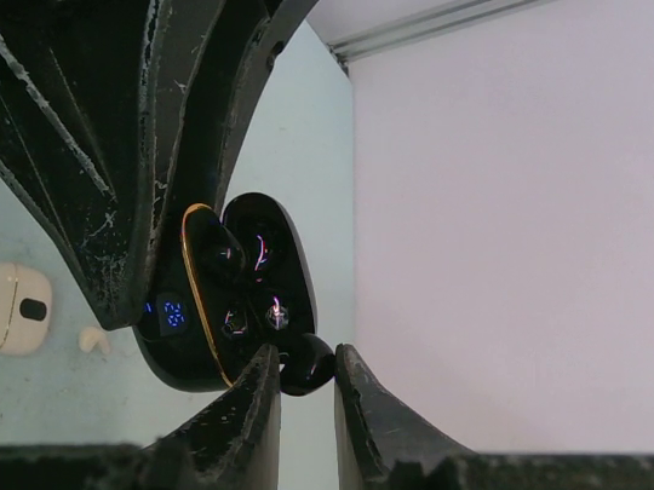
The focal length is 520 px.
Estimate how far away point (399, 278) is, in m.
0.811
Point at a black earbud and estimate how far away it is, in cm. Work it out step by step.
Pixel: (307, 364)
Edge pixels: (305, 395), (311, 334)
Apparent size = √((311 − 305)² + (395 − 334)²) = 61 px
True size ≈ 1.7 cm
Distance = focal length × true size ÷ apparent size = 520 × 1.7 ÷ 61 = 14.5 cm
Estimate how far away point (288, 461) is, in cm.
61.1
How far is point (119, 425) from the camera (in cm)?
39.1
